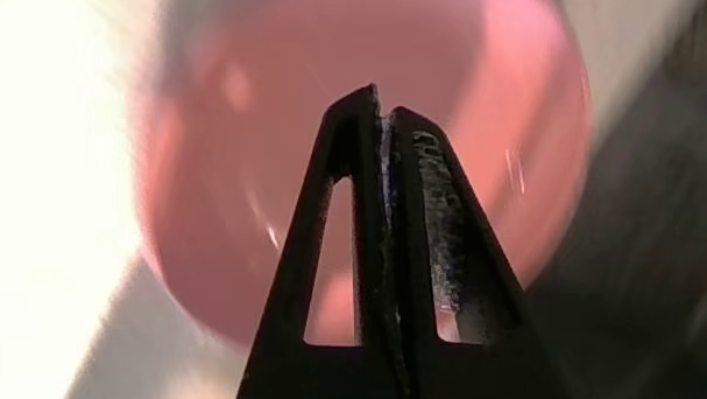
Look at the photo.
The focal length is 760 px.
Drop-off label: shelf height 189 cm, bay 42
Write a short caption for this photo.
A black gripper points toward a shiny, rounded object in bright light.
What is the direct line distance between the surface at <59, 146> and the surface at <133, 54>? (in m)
0.049 metres
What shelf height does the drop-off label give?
189 cm
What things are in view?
Black gripper fingers, a glossy pink rounded object, a blurry surface
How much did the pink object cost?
Can't tell from the photo
